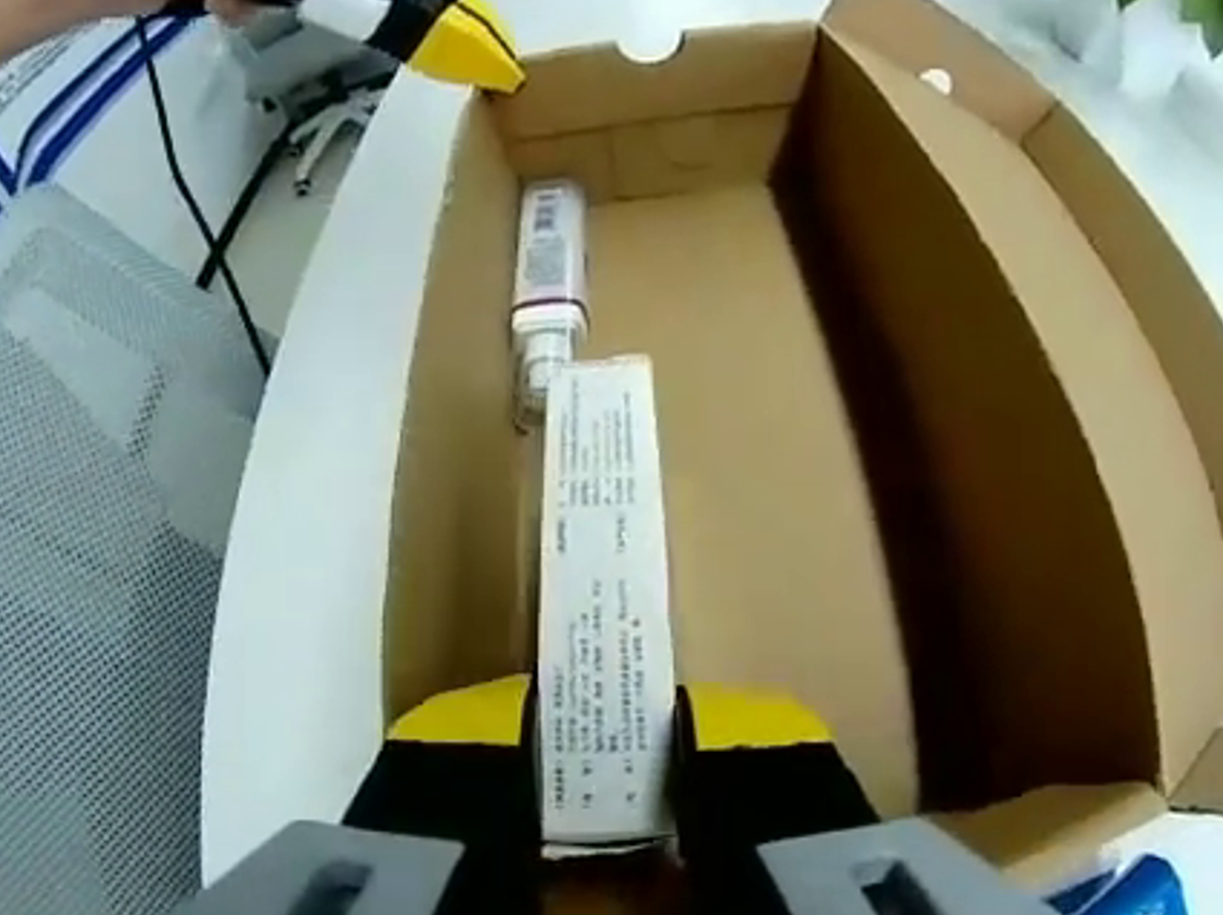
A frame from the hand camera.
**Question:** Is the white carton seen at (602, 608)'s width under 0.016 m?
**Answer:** no

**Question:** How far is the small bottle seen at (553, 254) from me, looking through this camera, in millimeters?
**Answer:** approx. 239 mm

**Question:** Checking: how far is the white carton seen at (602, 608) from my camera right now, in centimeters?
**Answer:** approx. 12.0 cm

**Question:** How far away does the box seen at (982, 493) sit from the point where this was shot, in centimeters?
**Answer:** approx. 14.8 cm

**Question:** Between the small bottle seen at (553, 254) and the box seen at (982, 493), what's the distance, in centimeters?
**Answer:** approx. 18.0 cm

